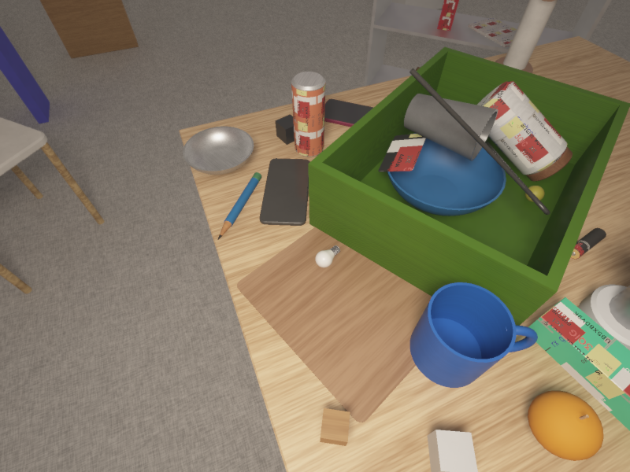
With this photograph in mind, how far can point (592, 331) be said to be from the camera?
39.5 cm

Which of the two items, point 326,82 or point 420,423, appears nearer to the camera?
point 420,423

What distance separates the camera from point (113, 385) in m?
1.162

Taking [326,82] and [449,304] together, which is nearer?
[449,304]

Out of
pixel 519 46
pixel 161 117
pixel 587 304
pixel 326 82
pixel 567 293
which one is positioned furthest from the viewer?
pixel 326 82

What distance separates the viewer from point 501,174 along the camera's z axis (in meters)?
0.534

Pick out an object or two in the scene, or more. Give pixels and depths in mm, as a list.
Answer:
- cube (285, 129): 633 mm
- cup (446, 127): 485 mm
- bowl (450, 182): 590 mm

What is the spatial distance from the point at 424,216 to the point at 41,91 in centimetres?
255.4

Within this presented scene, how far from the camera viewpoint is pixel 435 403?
38.8cm

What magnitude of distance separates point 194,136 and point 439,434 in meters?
0.570

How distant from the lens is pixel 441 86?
68.0 cm

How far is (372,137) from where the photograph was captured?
0.542m

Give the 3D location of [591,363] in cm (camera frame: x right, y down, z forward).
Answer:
(29.2, 13.5, 37.5)

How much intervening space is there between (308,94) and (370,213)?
0.228 metres

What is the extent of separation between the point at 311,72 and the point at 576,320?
1.608 feet

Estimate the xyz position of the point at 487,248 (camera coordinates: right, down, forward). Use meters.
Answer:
(0.179, 0.013, 0.367)

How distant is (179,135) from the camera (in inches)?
77.57

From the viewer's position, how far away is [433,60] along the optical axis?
0.612 m
